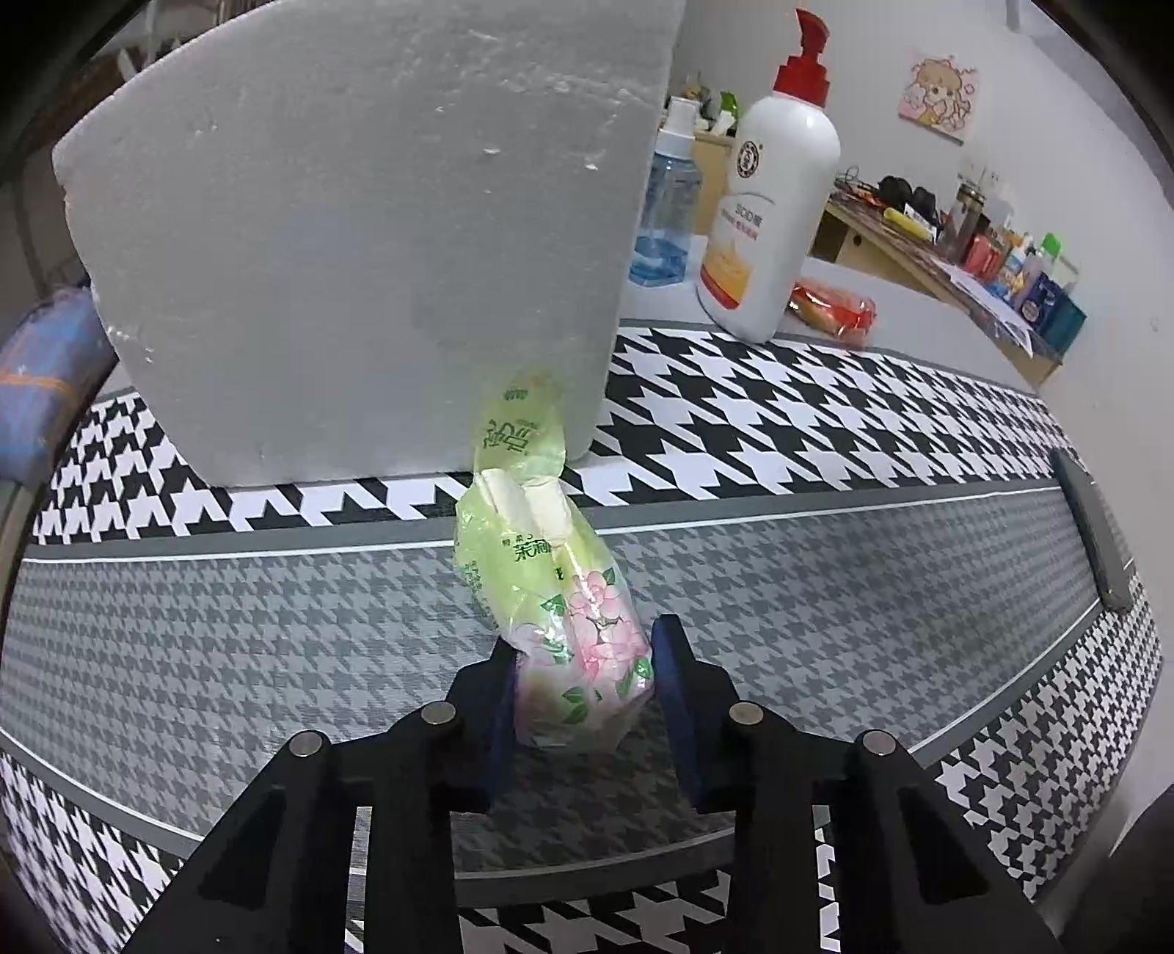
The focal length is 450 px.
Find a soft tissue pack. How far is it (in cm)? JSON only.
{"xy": [579, 660], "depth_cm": 10.1}
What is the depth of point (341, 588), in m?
0.129
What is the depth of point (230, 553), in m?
0.128
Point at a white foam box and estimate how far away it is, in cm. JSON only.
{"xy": [352, 243], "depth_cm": 8.1}
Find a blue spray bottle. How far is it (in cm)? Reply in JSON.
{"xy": [668, 213], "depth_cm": 22.6}
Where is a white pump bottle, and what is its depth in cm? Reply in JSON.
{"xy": [771, 213], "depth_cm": 17.4}
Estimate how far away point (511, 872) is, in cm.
8.9
